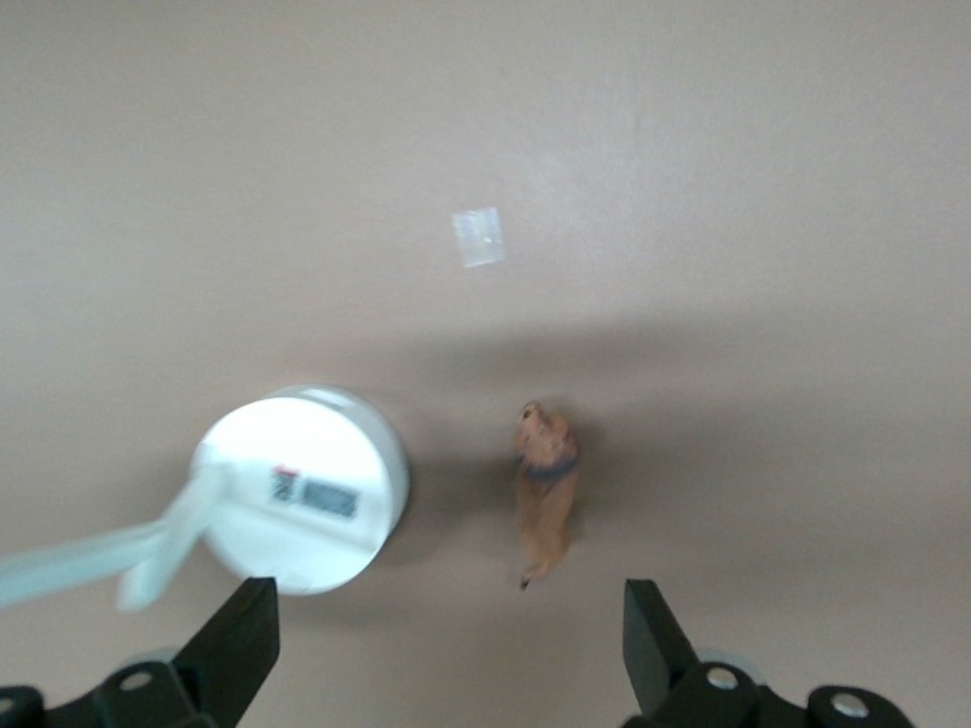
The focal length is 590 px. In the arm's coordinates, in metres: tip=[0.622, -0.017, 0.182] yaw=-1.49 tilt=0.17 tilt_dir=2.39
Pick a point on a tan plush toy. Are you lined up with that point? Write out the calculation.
Tan plush toy: at (548, 451)
Where the gripper would land: (513, 412)
Gap right in the picture ~ 0.023 m
Gap up in the picture ~ 0.002 m
Picture right, in the arm's axes = (cos(yaw), sin(yaw)) = (cos(-1.49), sin(-1.49)) = (0.081, -0.997)
Picture up, in the arm's axes = (-sin(yaw), cos(yaw)) = (0.997, 0.081)
Move = gap right * picture right + gap up * picture up = 0.023 * (0.081, -0.997) + 0.002 * (0.997, 0.081) = (0.004, -0.023) m
Target = tip + move = (0.622, -0.017) + (0.004, -0.023) = (0.626, -0.040) m
Distance to move = sqrt(0.004**2 + (-0.023)**2) = 0.023 m
Lined up (within 0.02 m)? 0.023 >= 0.02, so no
